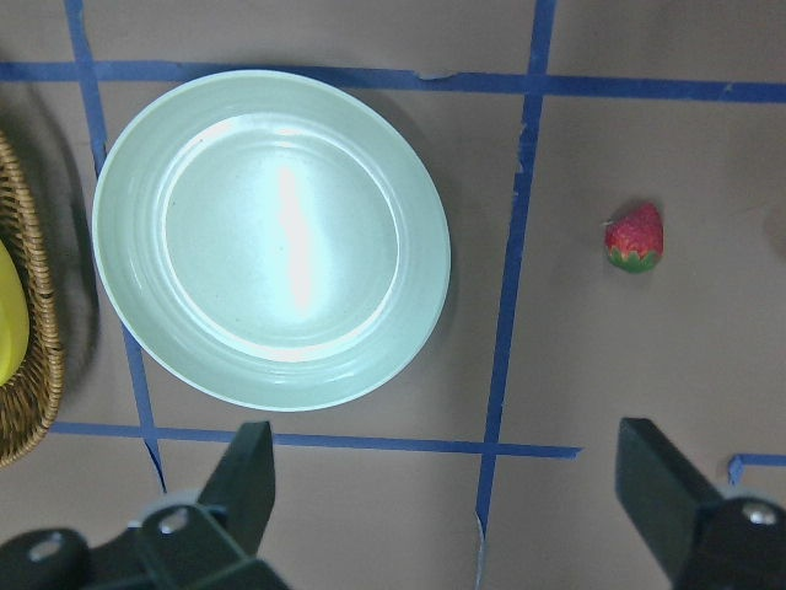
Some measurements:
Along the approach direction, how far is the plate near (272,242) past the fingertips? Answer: 182 mm.
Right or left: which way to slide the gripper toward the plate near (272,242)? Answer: Left.
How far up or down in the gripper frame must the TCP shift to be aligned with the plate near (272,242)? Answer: 31 mm up.
